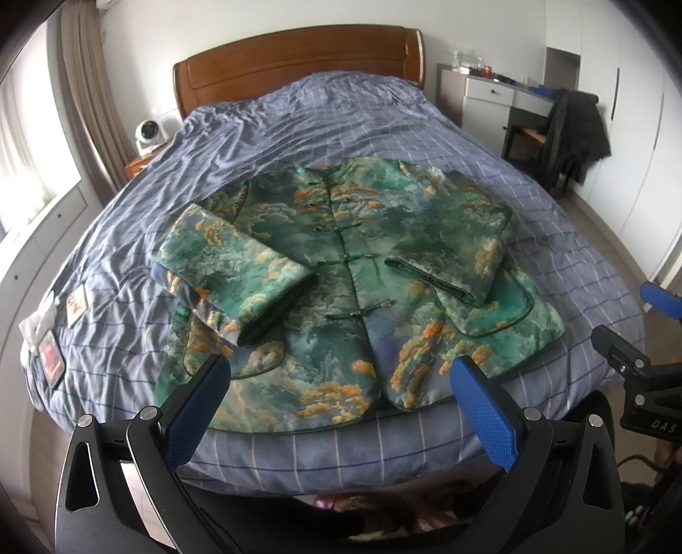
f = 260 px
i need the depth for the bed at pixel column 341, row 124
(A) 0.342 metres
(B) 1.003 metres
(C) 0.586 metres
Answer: (B)
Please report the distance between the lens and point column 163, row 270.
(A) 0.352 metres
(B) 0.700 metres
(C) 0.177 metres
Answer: (A)
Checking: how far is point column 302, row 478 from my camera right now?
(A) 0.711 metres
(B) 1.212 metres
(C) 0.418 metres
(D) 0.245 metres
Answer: (D)
